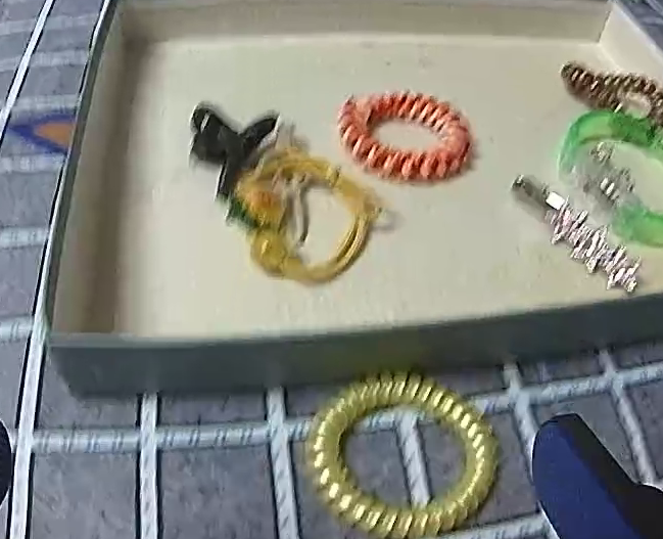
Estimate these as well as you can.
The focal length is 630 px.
> What distance separates the point at (175, 114) from the camera? Give it in millimetres. Use a full sentence.
Relative to the camera, the point at (175, 114) sits at a depth of 272 mm.
> What distance separates the point at (117, 315) from the camera? Give it in millimetres. Use a full sentence.
Relative to the camera, the point at (117, 315) sits at a depth of 204 mm.
> What distance separates the shallow cream-lined tray at pixel (366, 351) from the camera? Give it in millimetres. Use a full sentence.
Relative to the camera, the shallow cream-lined tray at pixel (366, 351) sits at a depth of 181 mm.
> What distance separates the silver clip at pixel (586, 238) from the camera? Give it in millimetres. Use a full sentence.
Relative to the camera, the silver clip at pixel (586, 238) sits at a depth of 241 mm.
> What distance separates the point at (329, 397) from the camera? Give it in millimetres. Use a full sentence.
Relative to the camera, the point at (329, 397) sits at a depth of 194 mm.
> What distance separates the point at (425, 298) from the camera? Give it in millimetres. Use a full sentence.
Relative to the camera, the point at (425, 298) sits at a depth of 219 mm.
